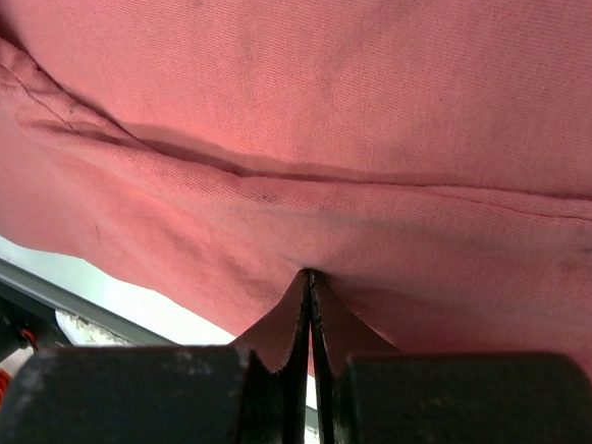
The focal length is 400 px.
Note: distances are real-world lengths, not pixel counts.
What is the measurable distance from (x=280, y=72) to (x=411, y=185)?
48mm

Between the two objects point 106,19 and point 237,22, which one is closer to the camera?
point 237,22

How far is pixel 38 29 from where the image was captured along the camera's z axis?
14.9 cm

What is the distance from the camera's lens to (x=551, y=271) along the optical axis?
0.334 feet

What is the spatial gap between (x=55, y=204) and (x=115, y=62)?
103 mm

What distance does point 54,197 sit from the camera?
20.5cm

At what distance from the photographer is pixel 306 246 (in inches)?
5.35

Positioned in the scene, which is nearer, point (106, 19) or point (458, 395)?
point (458, 395)

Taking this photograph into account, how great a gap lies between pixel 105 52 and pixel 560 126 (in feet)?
0.46

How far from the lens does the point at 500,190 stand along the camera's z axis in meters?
0.10

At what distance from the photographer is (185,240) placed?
16.7cm

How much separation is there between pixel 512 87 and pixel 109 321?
0.28m

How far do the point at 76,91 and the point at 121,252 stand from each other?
7.7 centimetres

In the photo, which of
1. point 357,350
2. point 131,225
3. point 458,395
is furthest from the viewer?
point 131,225

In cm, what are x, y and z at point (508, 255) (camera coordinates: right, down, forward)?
(5.7, 0.9, 10.4)

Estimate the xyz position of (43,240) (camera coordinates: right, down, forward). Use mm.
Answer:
(-145, 11, 236)

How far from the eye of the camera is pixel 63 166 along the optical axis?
182 millimetres

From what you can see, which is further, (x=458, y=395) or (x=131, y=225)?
(x=131, y=225)

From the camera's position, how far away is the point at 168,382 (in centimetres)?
3.3

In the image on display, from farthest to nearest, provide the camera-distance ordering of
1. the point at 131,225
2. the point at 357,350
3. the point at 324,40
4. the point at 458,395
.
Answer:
the point at 131,225
the point at 324,40
the point at 357,350
the point at 458,395

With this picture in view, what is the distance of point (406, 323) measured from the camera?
0.14m

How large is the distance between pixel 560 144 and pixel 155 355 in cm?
9.5

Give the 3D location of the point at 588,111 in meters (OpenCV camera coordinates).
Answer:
(0.063, -0.024, 0.082)
